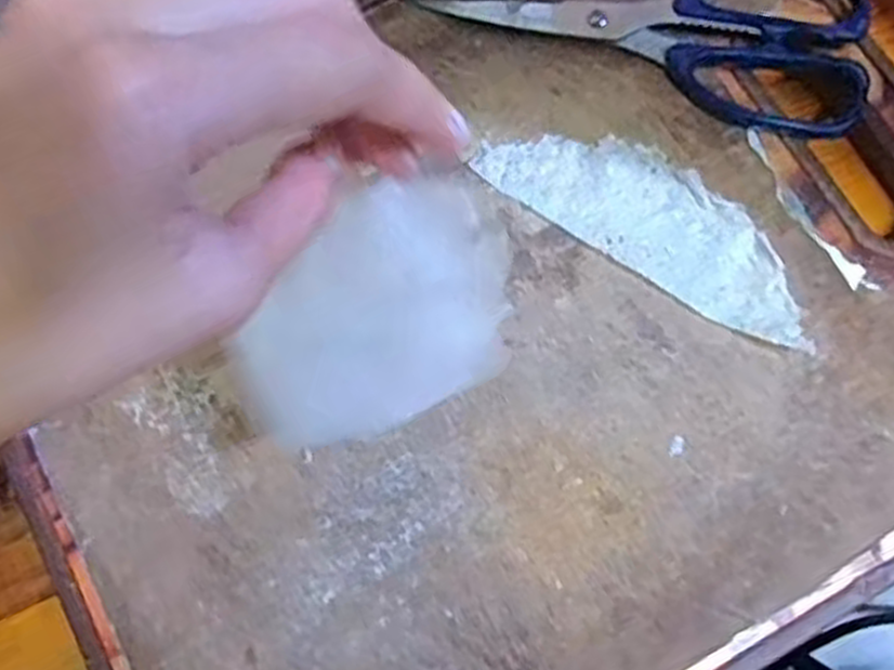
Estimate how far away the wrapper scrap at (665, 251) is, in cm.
33.3
